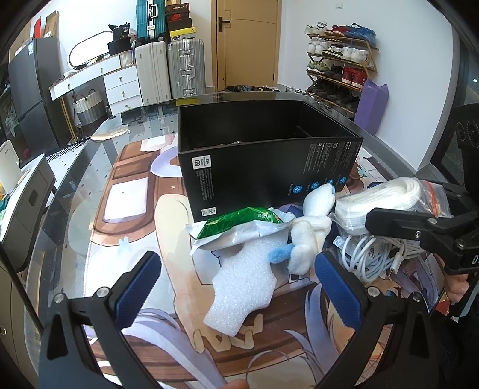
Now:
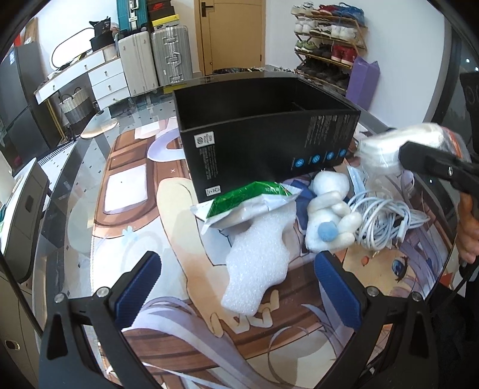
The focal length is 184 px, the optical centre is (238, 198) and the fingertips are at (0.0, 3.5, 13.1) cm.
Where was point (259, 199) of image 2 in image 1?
[251, 224]
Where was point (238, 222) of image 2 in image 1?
[228, 245]
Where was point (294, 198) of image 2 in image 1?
[285, 226]
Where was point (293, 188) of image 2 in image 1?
[287, 215]
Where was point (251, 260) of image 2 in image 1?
[236, 283]
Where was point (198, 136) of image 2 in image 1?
[196, 159]
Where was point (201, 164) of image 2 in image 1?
[198, 185]
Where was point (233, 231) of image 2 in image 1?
[224, 252]
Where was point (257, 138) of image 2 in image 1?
[255, 163]
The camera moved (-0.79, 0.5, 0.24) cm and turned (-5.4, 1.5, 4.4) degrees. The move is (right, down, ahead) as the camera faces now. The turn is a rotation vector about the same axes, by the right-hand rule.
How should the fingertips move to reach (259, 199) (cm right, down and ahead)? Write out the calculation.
Match in image 1: (251, 224)
Lens distortion: small
With the camera's turn undone = (251, 224) rotated by (5.4, -1.5, -4.4) degrees = (247, 206)
Parallax in x = 247 - 259 = -12 px
Pixels from centre = 247 - 238 = 9 px
Depth = (focal length * move right - pixels from centre * move ahead) / parallax = (184 * (-0.79) - 9 * 0.24) / (-12) = (-145.36 - 2.16) / (-12) = -147.52 / (-12) = 12.3 cm
Right of the camera = (x - centre x) * depth / focal length = (259 - 238) * 12.3 / 184 = 1.4 cm
Down from the camera = (y - centre y) * depth / focal length = (199 - 198) * 12.3 / 184 = 0.1 cm
Offset = (right, down, depth) - fingertips = (1.4, 0.1, 12.3) - (0.0, 3.5, 13.1) = (1.4, -3.4, -0.8) cm
If I closed now, would that point be between the fingertips? no
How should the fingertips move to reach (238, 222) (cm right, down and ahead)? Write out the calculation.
Match in image 1: (228, 245)
Lens distortion: small
With the camera's turn undone = (228, 245) rotated by (5.4, -1.5, -4.4) degrees = (226, 228)
Parallax in x = 226 - 238 = -12 px
Pixels from centre = 226 - 238 = -12 px
Depth = (focal length * move right - pixels from centre * move ahead) / parallax = (184 * (-0.79) - (-12) * 0.24) / (-12) = (-145.36 - (-2.88)) / (-12) = -142.48 / (-12) = 11.9 cm
Right of the camera = (x - centre x) * depth / focal length = (238 - 238) * 11.9 / 184 = 0.0 cm
Down from the camera = (y - centre y) * depth / focal length = (222 - 198) * 11.9 / 184 = 1.6 cm
Offset = (right, down, depth) - fingertips = (0.0, 1.6, 11.9) - (0.0, 3.5, 13.1) = (0.0, -1.9, -1.2) cm
If I closed now, would that point be between the fingertips? no
